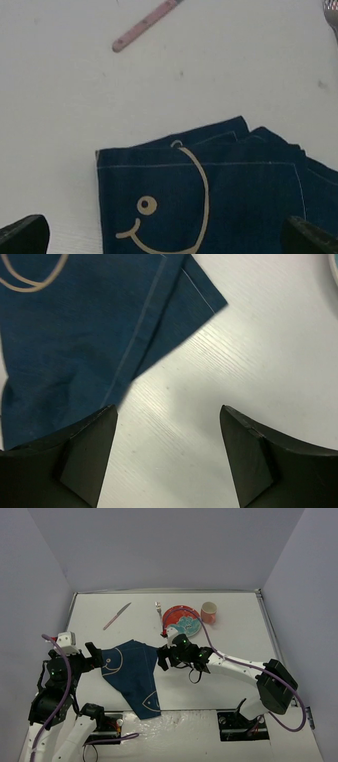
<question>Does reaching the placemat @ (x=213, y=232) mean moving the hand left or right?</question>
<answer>right</answer>
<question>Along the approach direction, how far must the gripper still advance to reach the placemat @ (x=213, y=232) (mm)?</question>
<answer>139 mm</answer>
